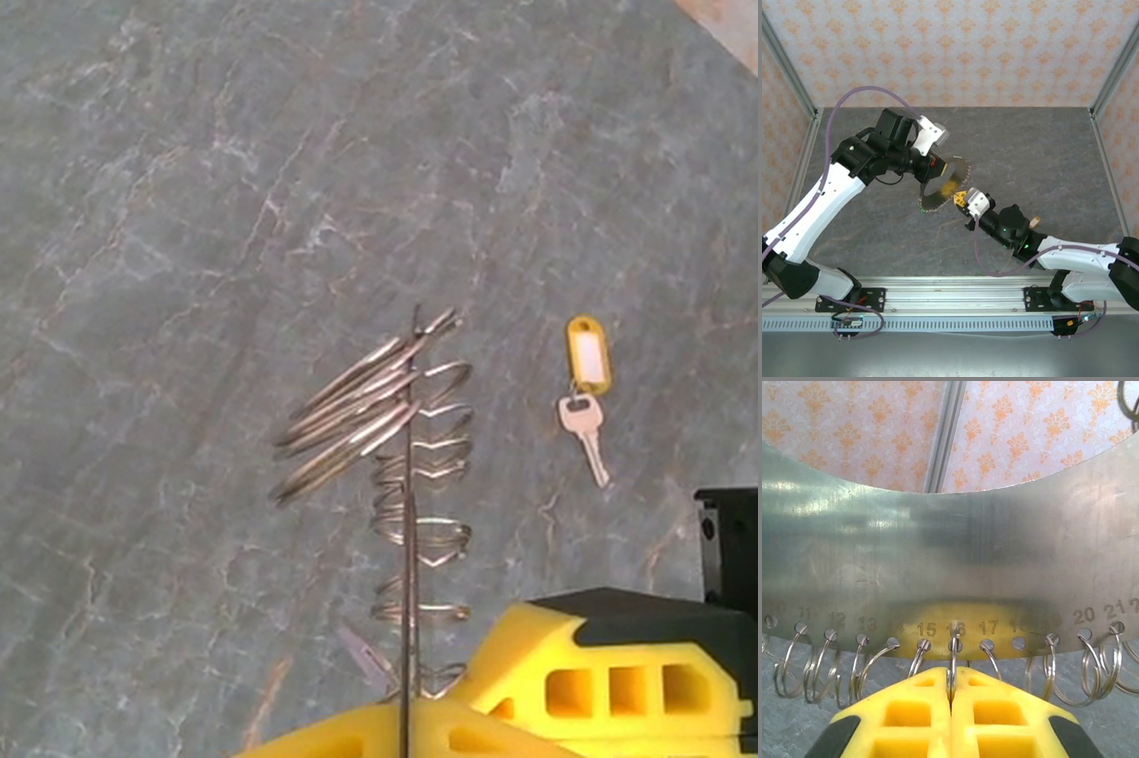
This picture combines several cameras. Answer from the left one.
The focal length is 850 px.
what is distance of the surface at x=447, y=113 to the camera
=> 52.8 centimeters
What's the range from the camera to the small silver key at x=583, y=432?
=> 46.6 centimeters
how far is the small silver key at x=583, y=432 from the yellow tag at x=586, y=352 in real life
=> 4.9 centimeters
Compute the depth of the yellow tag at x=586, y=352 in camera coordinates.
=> 48.5 centimeters
